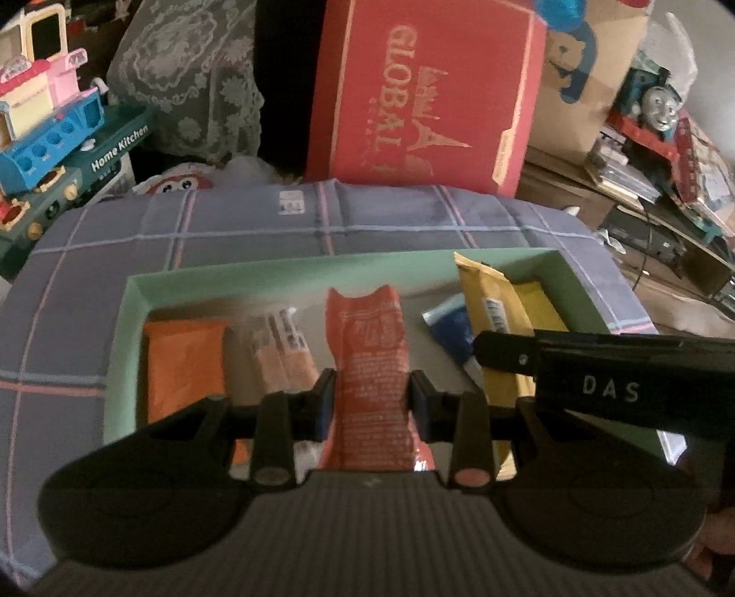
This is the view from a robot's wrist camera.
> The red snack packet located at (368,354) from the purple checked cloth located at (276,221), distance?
approx 24.3 centimeters
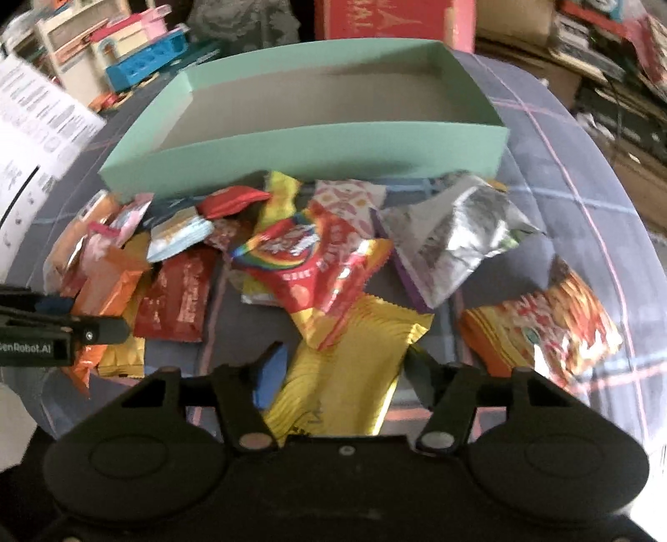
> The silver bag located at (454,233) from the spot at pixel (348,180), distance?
approx 11.2 centimeters
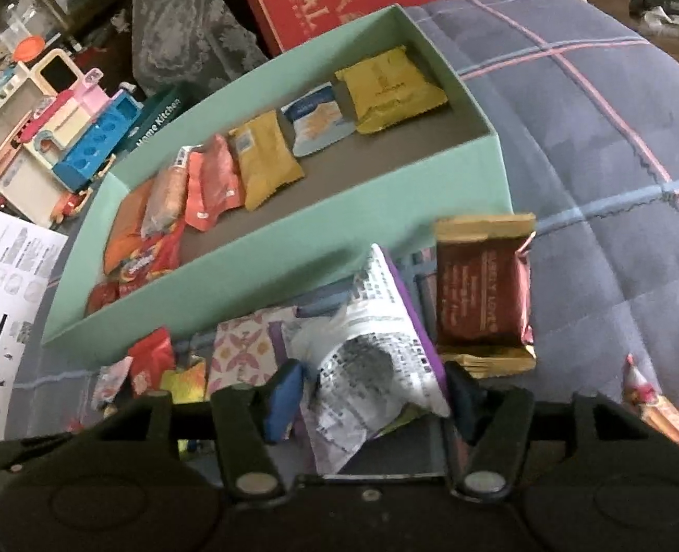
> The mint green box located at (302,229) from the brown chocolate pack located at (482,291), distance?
approx 9.1 centimeters
